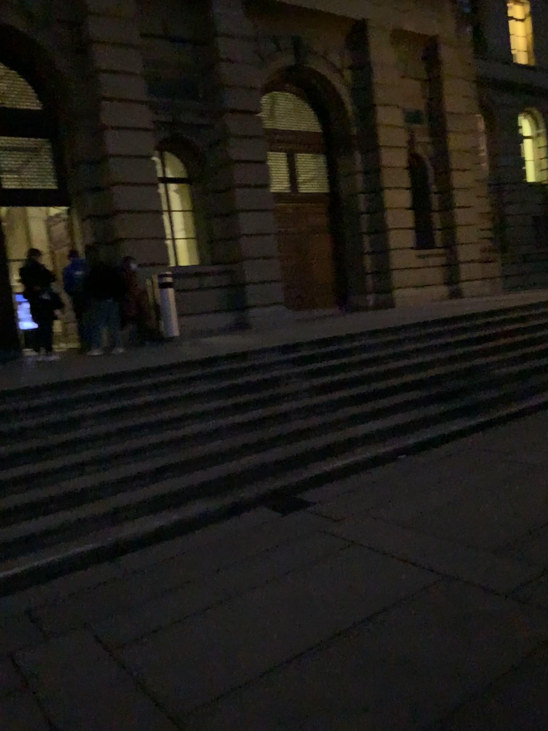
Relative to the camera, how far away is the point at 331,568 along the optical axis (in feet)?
12.0

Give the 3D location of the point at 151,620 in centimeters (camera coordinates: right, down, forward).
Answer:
(-65, 141, 327)

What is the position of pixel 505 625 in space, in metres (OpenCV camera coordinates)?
(1.07, 1.24, 2.81)

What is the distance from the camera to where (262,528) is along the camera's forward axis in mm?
4449

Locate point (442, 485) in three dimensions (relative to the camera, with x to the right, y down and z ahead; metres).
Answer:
(1.35, 1.01, 4.83)

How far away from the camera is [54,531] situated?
449 cm

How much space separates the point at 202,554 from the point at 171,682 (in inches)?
55.4

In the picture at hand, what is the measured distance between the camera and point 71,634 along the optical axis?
10.6ft

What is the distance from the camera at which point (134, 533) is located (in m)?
4.45

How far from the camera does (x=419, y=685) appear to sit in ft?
8.09

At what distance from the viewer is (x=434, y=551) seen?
146 inches

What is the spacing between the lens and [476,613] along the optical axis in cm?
294

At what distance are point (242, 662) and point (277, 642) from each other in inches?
8.2

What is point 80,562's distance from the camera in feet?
13.6
